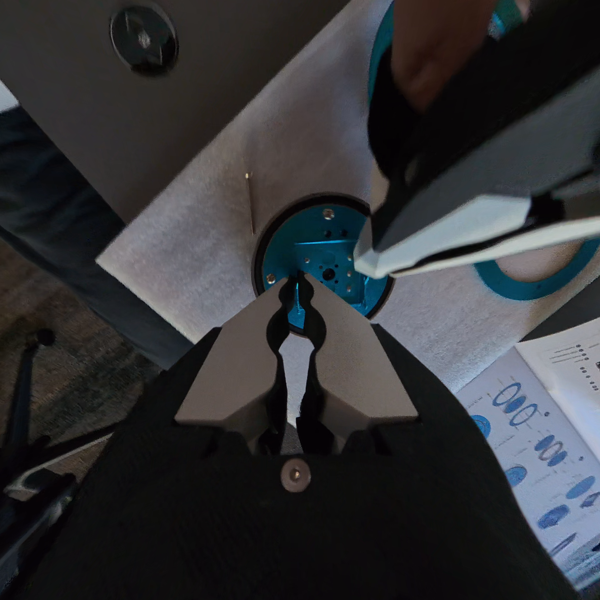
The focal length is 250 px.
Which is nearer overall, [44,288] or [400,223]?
[400,223]

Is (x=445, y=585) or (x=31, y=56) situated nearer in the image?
(x=445, y=585)

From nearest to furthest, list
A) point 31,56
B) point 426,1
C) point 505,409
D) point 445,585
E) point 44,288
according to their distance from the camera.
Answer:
1. point 445,585
2. point 426,1
3. point 31,56
4. point 505,409
5. point 44,288

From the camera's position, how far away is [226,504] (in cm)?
4.6

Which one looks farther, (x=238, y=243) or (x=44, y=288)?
(x=44, y=288)

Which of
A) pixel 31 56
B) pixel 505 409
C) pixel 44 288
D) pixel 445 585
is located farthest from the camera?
pixel 44 288

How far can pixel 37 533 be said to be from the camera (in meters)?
0.605

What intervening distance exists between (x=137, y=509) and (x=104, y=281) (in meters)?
0.324

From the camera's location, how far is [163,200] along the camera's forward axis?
0.157 m

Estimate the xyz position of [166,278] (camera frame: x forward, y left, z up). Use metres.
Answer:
(0.169, 0.090, 0.014)

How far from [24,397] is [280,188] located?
1069 mm

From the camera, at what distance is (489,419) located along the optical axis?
0.802ft

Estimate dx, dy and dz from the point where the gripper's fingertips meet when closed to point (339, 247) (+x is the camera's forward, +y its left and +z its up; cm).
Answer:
(0.1, -2.6, 1.9)

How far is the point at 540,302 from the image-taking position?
216 mm

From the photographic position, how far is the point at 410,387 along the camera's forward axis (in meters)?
0.072

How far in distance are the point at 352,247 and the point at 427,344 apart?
4.64 inches

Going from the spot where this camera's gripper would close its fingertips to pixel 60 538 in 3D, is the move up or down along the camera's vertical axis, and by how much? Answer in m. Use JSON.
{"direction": "down", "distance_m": 0.057}

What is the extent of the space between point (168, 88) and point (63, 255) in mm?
240

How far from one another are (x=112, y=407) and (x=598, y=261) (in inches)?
50.15

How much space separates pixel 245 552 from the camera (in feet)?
0.134

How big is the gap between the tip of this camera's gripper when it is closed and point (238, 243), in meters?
0.049

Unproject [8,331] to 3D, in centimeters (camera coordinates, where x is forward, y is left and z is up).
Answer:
(82.6, 95.6, -10.3)

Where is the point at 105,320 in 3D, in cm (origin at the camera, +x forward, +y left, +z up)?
(32.4, 25.0, -2.6)

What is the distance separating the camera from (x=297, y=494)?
48mm

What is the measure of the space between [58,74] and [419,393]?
9.11 inches

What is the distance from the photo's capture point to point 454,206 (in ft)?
0.200

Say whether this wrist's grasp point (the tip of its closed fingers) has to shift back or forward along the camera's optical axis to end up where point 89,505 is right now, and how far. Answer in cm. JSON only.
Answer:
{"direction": "back", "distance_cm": 10.4}
